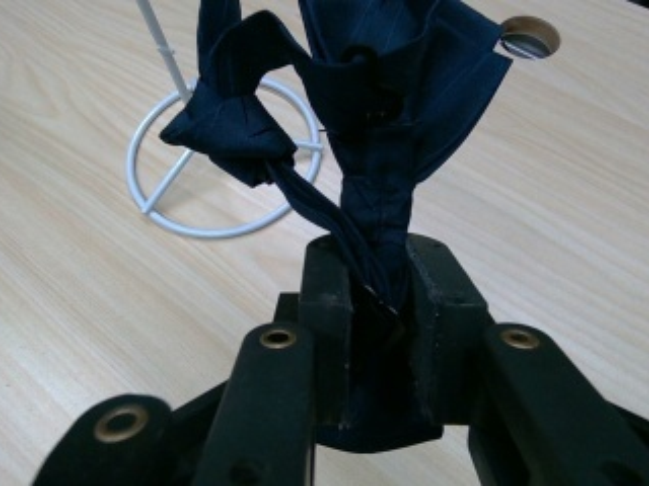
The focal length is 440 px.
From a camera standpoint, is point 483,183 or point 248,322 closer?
point 248,322

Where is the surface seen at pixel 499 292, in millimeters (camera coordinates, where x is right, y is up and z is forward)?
(105, -30, 260)

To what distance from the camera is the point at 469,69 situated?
87 millimetres

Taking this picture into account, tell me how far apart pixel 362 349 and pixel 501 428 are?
33 millimetres

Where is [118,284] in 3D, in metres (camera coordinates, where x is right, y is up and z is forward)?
(-0.128, -0.026, 0.275)

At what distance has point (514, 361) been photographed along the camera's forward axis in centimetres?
6.6

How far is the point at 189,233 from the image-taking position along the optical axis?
0.929 ft

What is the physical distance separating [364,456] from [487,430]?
6.97 inches

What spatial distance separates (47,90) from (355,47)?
0.355 metres

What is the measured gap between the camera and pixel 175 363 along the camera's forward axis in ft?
0.832

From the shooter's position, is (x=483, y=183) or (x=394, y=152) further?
(x=483, y=183)

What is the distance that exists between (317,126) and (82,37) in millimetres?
225

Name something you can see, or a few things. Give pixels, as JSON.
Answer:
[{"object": "dark navy bow tie", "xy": [382, 100]}]

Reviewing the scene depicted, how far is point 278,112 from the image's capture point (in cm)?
32.4

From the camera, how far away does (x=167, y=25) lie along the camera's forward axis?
0.371m

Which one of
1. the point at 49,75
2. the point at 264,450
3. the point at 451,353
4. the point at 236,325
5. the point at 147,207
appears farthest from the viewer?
the point at 49,75

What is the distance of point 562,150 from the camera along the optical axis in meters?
0.298

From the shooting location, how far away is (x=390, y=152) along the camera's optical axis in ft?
0.289
